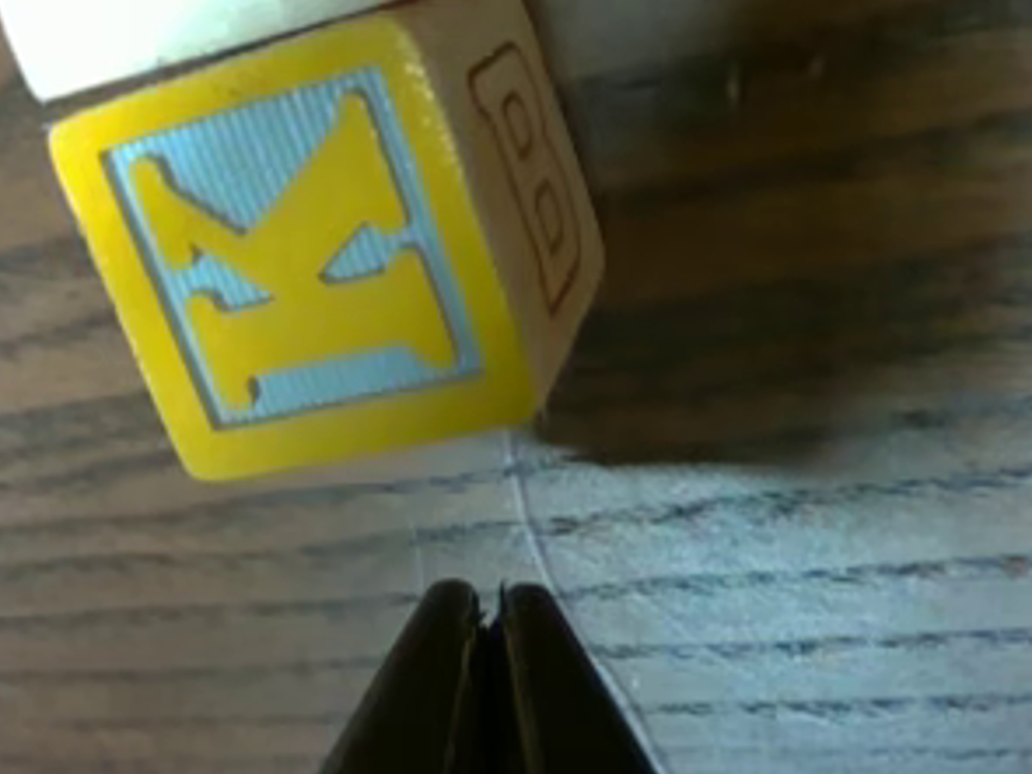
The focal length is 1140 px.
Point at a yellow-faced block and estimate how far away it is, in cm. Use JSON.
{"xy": [327, 194], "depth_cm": 8.0}
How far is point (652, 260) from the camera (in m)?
0.107
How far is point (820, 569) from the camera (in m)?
0.112
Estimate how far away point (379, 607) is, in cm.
12.7
